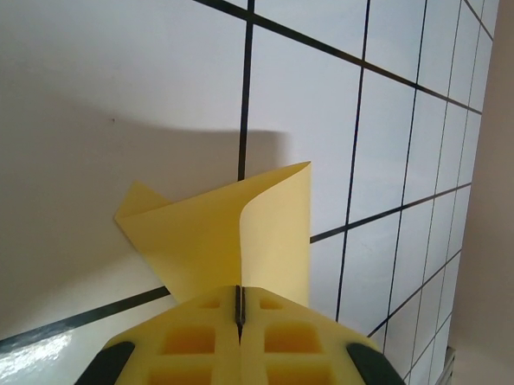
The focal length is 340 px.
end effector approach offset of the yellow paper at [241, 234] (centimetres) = 3
